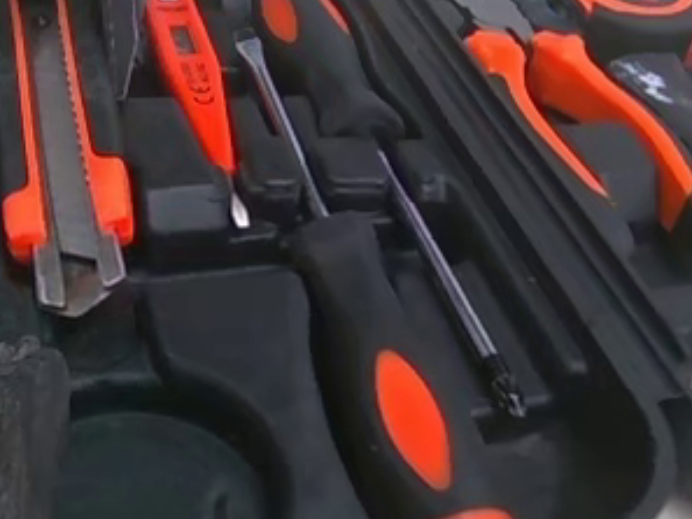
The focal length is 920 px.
Is the surface at (460, 108) less than 0.15 metres from the camera?
No.
What distance is there between the surface at (161, 310) and the surface at (182, 324)? Answer in m. Digits only.
0.006
How far does the surface at (24, 140) lie from the point of view of this shot? Answer in m. Digits only.
0.220
How far away does the surface at (357, 333) sit from the point where this was shot? Answer in m. Digits only.
0.200
What's the z-distance of the surface at (182, 324) from the camera? Answer in m. Digits only.
0.197
From where this photo was taken, how far away is the surface at (161, 310)? Answer in m. Digits only.
0.199
What is the distance between the camera and the surface at (47, 175)? Answer in m. Digits only.
0.215
Checking: how far is the surface at (623, 289) from my camera right now? Answer in m. Digits only.
0.220
